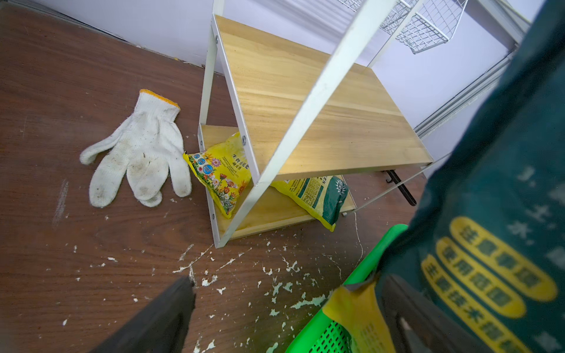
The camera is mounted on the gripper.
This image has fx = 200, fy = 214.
### How much does the wrist need to advance for the fingertips to be even with the yellow bag located at (220, 167)? No need to be exact. Tell me briefly.
21 cm in the pointing direction.

### How far left/right must the TCP travel to sit in line with the white cotton work glove? No need to be exact. Tell me briefly.
From here, 22 cm to the left.

### Compute the lateral displacement of the yellow bag located at (220, 167) from the center of the fingertips. No need to be exact. Tell me briefly.
Estimate: 10 cm to the left.

### What is the remaining forward travel for the fingers to reach the white cotton work glove? No need to be exact. Tell me briefly.
24 cm ahead.

